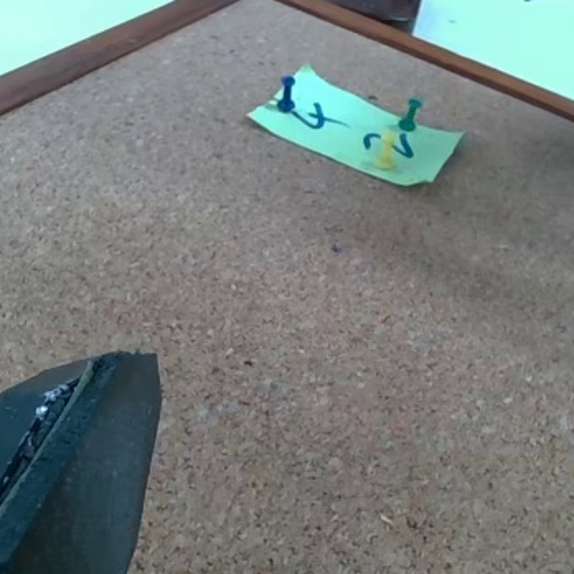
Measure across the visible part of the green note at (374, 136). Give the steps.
Actual span ≈ 6.7 cm
Edge pixels: (294, 102), (443, 166)
Apparent span = √((443 − 294)² + (166 − 102)²) = 162 px
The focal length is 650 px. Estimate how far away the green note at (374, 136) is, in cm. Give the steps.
Distance from the camera = focal length × actual span ÷ apparent span = 650 × 6.7 ÷ 162 = 26.9 cm
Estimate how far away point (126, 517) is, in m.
0.09
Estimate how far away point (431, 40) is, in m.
0.37
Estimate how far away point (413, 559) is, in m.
0.14
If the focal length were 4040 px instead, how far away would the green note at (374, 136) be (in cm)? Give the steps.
Distance from the camera = focal length × actual span ÷ apparent span = 4040 × 6.7 ÷ 162 = 167.1 cm
